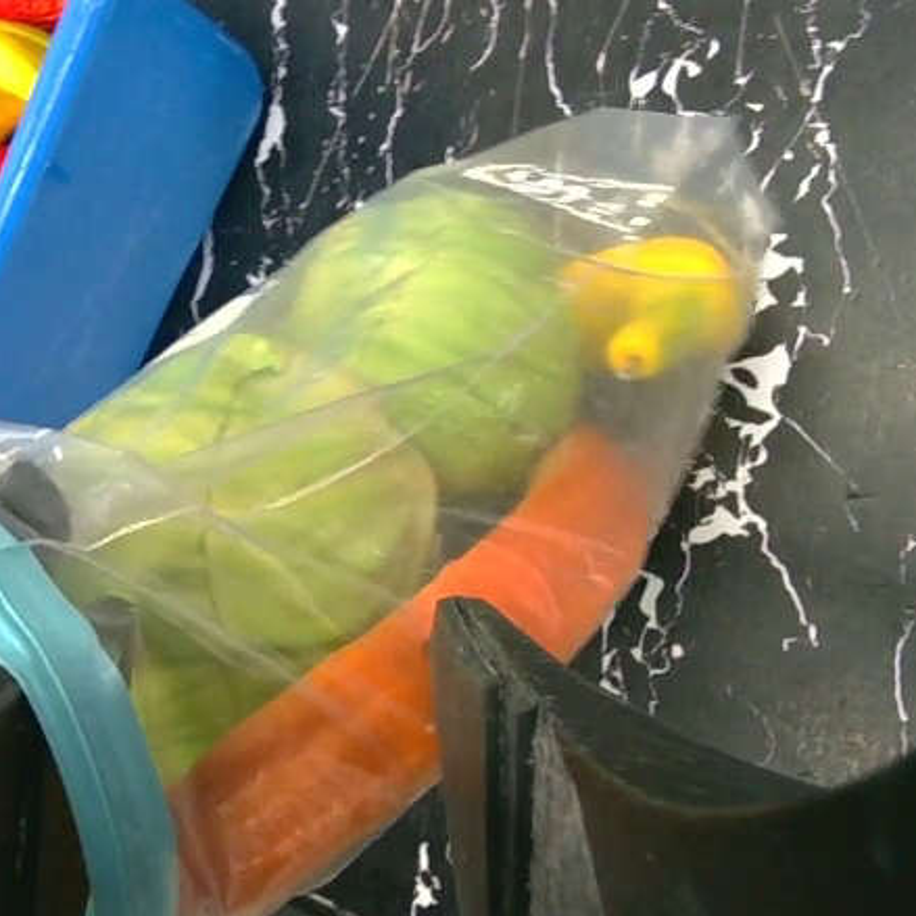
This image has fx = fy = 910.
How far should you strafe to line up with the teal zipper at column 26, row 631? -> left 1.0 inches
